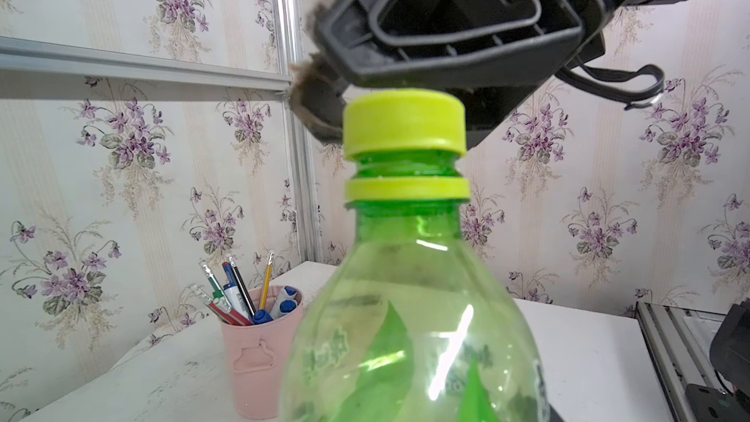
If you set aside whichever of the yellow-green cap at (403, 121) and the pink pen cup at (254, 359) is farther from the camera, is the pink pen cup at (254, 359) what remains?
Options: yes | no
no
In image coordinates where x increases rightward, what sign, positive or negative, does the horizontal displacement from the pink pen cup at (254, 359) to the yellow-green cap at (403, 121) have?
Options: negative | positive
positive
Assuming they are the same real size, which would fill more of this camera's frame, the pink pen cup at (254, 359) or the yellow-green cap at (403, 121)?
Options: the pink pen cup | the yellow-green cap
the yellow-green cap
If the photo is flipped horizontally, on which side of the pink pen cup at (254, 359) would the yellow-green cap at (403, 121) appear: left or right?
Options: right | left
left
